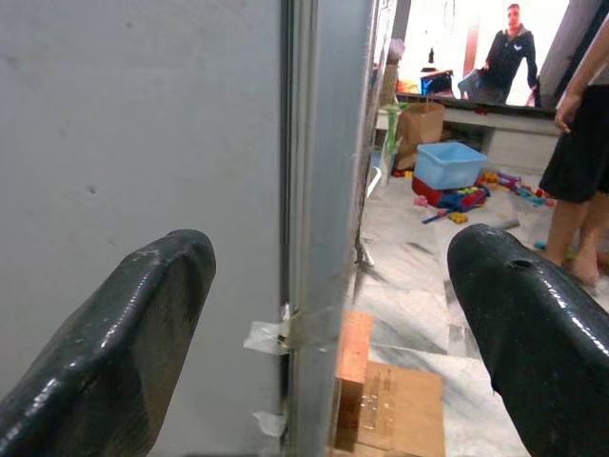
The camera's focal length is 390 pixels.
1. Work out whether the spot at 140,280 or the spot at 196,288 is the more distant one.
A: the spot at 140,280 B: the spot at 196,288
B
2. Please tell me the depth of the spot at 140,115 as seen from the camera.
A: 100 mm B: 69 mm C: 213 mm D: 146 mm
C
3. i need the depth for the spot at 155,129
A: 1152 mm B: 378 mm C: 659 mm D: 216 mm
D
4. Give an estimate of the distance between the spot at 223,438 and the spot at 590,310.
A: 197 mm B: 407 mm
B
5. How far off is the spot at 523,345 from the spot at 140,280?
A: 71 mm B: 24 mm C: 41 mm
A
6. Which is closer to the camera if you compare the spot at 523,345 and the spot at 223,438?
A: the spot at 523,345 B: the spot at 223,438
A
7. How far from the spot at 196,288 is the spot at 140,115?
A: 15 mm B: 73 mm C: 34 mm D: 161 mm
D
